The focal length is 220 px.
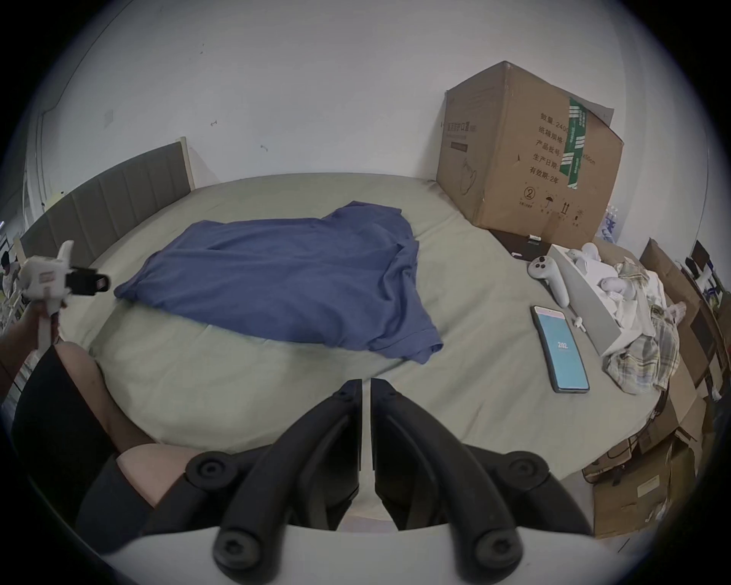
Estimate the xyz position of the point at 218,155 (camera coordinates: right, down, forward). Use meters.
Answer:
(-0.892, -0.830, 0.940)

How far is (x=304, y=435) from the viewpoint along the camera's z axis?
6.2 cm

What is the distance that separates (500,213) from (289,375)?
652 mm

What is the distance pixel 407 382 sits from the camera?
0.703 feet

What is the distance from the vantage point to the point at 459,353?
0.798 feet

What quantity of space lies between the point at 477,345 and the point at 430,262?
0.189 meters

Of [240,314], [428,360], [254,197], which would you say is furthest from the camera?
[254,197]

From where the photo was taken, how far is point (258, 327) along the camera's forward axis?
25.7cm

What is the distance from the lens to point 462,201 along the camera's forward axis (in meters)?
0.653

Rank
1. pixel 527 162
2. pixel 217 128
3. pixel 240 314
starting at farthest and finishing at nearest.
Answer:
pixel 217 128 > pixel 527 162 > pixel 240 314

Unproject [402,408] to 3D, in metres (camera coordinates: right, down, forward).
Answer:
(0.015, 0.047, 0.078)

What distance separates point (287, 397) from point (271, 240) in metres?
0.339

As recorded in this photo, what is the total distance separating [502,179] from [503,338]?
0.458 meters

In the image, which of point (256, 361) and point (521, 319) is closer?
point (256, 361)

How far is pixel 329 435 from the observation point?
2.58 inches

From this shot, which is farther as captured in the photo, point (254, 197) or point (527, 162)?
point (254, 197)

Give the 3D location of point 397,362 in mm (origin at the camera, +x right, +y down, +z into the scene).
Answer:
(36, 78, 233)

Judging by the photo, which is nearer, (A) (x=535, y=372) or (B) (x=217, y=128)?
(A) (x=535, y=372)

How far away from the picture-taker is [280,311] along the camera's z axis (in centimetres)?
27.5

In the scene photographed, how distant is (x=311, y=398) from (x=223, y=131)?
1450 mm

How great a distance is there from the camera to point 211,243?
1.371 feet

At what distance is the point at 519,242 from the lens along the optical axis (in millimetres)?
511

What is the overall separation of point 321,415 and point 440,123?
1225 mm
